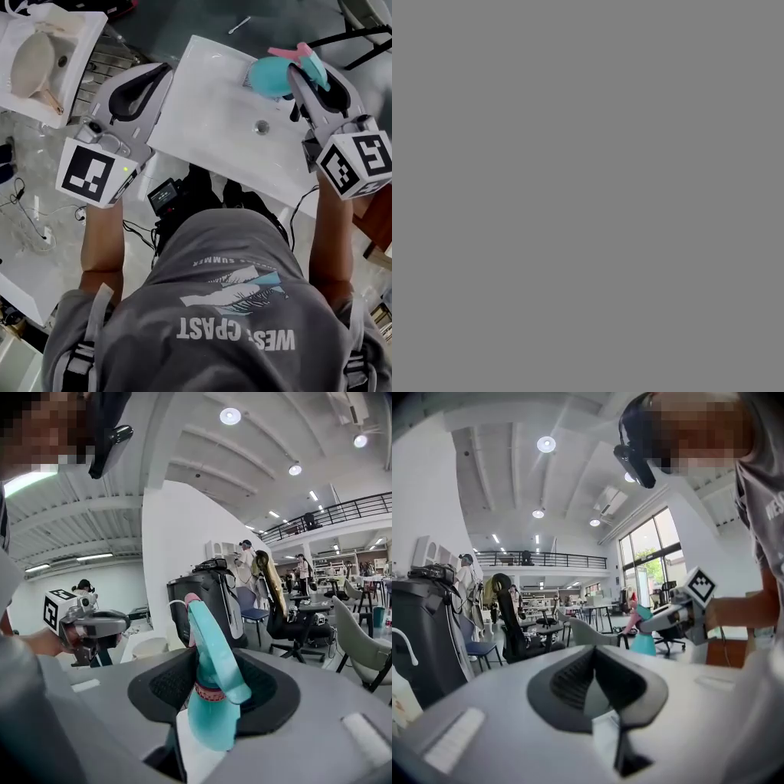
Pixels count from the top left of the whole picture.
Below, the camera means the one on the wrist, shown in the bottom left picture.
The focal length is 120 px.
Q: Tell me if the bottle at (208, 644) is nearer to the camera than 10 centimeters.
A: Yes.
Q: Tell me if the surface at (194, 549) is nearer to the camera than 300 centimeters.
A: Yes.
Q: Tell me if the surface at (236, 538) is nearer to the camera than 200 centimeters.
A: No.
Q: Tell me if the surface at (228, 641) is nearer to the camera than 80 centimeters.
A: No.
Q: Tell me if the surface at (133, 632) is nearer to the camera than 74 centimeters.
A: No.
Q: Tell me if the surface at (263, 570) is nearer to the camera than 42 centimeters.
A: No.
